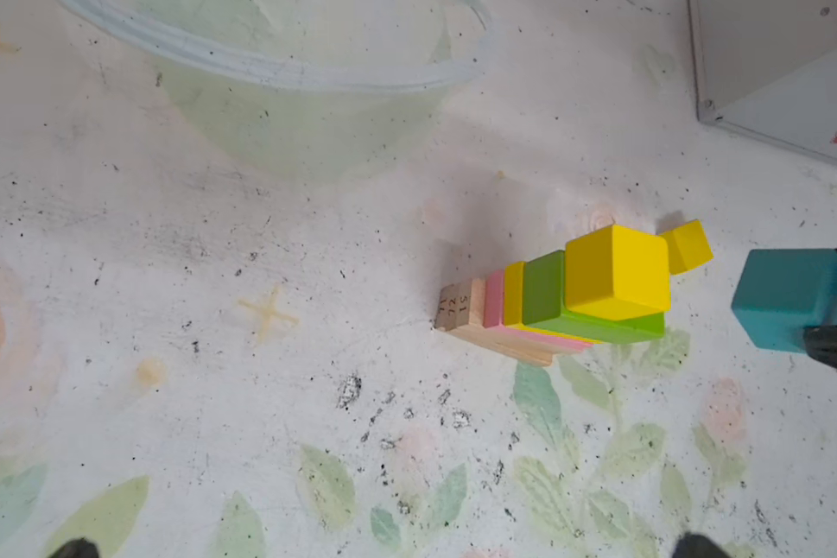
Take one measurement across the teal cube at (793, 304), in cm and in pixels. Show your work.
Physical size ≈ 3.9 cm
Edge pixels: (793, 249), (793, 352)
Size in the image = 352 - 249 = 103 px
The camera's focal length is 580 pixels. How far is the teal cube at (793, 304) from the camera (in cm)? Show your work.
Distance from the camera = focal length × physical size / size in the image = 580 × 3.9 / 103 = 22.0 cm
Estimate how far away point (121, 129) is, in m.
0.304
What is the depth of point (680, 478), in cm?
39.0
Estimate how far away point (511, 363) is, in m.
0.360
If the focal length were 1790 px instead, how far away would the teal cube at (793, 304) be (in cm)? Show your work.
Distance from the camera = focal length × physical size / size in the image = 1790 × 3.9 / 103 = 67.8 cm
